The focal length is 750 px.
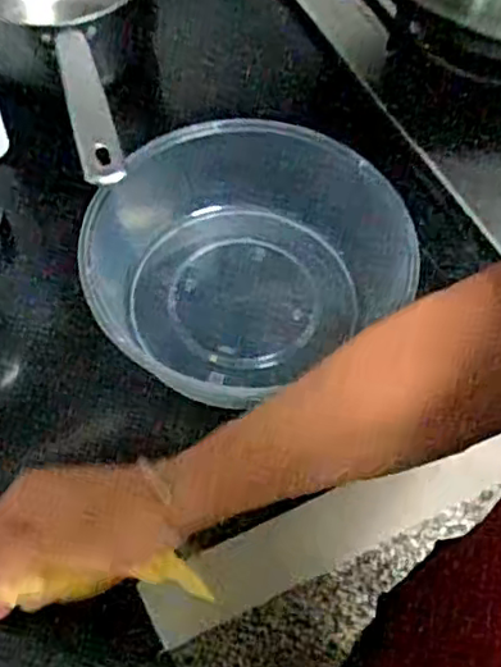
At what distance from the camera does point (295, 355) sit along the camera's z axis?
57.1cm

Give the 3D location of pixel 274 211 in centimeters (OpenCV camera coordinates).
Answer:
(1.8, -9.4, 62.4)

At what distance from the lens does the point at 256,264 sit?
2.010 ft

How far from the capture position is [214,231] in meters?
0.624

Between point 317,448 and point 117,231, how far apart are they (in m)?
0.288

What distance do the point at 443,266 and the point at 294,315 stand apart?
14.3cm

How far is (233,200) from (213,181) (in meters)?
0.024

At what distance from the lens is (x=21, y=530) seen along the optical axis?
1.242 ft

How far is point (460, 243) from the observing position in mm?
634

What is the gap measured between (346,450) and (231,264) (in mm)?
259

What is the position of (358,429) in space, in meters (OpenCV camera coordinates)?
(0.054, 0.051, 0.383)

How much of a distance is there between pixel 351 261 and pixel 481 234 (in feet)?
0.359

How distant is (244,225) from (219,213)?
0.022 metres

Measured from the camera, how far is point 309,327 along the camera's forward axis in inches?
22.97

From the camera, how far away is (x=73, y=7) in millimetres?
750

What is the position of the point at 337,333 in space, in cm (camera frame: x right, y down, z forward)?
(6.6, 0.4, 58.4)

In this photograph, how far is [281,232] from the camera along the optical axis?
0.628 metres

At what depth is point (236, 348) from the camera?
0.570 meters
